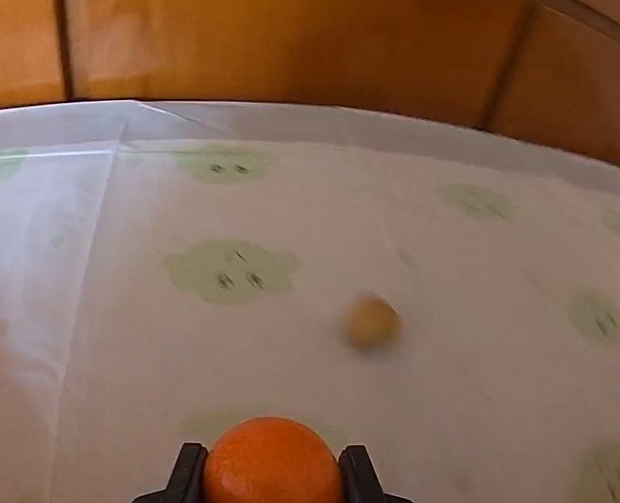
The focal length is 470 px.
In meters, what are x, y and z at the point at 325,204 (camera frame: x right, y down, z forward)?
(0.010, -0.029, 0.288)

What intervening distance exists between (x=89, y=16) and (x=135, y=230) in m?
0.210

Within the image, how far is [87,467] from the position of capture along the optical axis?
0.146 meters

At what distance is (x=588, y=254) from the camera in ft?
1.070

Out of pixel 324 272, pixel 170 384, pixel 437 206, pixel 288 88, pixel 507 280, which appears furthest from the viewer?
pixel 288 88

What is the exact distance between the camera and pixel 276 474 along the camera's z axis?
0.089 meters

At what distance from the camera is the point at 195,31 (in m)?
0.341

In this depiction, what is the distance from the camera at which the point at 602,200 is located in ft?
1.339

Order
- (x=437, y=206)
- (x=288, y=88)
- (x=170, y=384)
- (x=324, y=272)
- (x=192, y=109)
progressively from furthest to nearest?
(x=288, y=88)
(x=192, y=109)
(x=437, y=206)
(x=324, y=272)
(x=170, y=384)

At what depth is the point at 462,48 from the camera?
0.384 metres

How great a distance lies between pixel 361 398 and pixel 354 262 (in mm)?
84

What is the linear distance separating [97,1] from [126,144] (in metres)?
0.134

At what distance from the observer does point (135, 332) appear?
0.641 feet

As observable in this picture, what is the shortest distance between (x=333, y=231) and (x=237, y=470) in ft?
0.630

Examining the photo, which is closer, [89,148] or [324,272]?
[324,272]

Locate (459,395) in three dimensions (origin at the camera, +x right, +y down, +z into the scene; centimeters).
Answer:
(7.3, 6.6, 20.7)

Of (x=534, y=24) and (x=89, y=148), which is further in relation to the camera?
(x=534, y=24)

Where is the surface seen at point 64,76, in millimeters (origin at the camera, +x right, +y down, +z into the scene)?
(-202, -159, 339)

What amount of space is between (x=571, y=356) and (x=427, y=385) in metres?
0.107

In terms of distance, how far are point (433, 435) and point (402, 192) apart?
0.176m

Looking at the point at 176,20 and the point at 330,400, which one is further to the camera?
the point at 176,20

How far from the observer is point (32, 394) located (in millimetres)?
161

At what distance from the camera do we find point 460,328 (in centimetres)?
23.9
